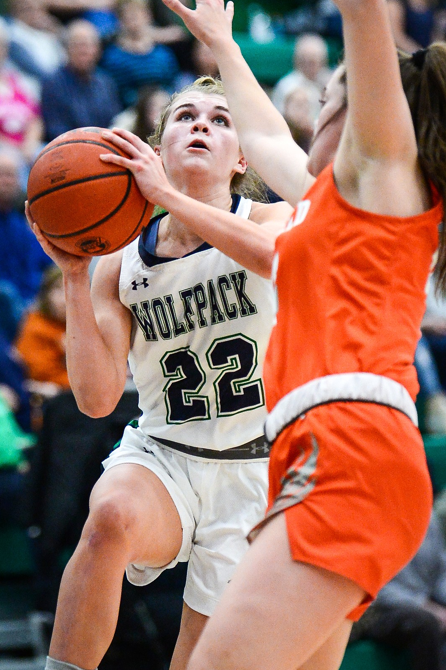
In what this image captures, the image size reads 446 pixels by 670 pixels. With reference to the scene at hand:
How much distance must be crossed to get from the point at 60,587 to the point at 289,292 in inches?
56.6

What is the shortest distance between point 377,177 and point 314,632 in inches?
41.8

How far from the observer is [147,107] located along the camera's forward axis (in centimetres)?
1488

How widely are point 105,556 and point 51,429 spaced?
4917 millimetres

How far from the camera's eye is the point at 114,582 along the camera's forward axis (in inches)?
226

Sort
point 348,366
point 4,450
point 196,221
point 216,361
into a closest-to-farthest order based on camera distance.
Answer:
point 348,366, point 196,221, point 216,361, point 4,450

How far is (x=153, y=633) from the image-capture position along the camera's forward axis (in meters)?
10.3

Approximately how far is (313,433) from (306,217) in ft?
1.99

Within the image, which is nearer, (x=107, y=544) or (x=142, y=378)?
(x=107, y=544)

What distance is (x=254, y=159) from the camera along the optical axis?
5786 mm

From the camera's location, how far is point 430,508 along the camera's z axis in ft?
15.3

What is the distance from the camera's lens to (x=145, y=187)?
5593 millimetres

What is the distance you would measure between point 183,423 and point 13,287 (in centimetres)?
786

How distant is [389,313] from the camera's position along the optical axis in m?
4.62

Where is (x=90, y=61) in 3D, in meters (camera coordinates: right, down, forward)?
(-1.19, -2.46, 17.52)

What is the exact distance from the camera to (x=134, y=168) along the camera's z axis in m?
5.67

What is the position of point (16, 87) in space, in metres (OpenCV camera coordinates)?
(-1.78, -2.14, 16.83)

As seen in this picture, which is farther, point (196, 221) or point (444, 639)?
point (444, 639)

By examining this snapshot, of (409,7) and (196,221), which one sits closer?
(196,221)

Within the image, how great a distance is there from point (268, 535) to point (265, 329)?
2.17 m

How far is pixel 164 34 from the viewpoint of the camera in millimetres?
20534

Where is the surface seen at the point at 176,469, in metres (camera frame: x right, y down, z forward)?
(-0.15, 0.45, 6.53)

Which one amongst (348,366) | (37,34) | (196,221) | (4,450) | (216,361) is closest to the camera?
(348,366)
